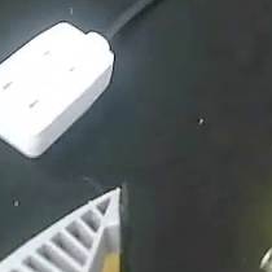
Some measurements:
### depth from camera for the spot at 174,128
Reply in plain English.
Maybe 23.7cm.

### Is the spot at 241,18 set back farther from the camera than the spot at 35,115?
yes

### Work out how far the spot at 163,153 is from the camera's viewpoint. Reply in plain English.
About 23.0cm from the camera.

